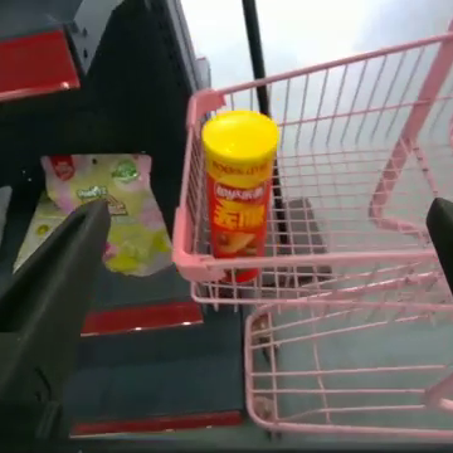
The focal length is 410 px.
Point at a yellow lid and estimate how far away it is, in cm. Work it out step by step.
Location: (240, 132)
Edge pixels: (203, 137), (278, 137)
Apparent size = 278 - 203 = 75 px
Physical size: about 6.6 cm
Distance from the camera = focal length * physical size / apparent size = 410 * 6.6 / 75 = 36.1 cm
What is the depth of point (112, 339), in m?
1.055
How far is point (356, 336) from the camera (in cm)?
105.7
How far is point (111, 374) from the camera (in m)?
1.009
